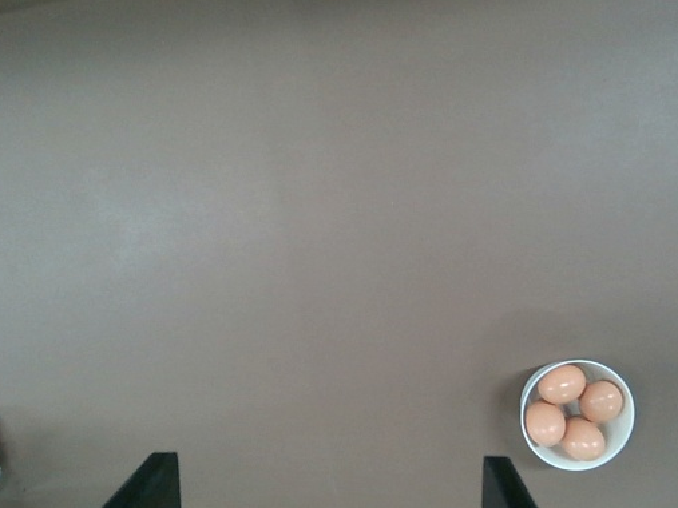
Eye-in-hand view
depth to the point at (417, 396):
22.7 in.
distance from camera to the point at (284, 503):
23.3 in.
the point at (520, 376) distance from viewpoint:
22.3 in.
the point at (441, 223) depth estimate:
22.5 in.
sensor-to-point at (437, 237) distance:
22.5 in.
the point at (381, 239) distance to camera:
22.7 in.
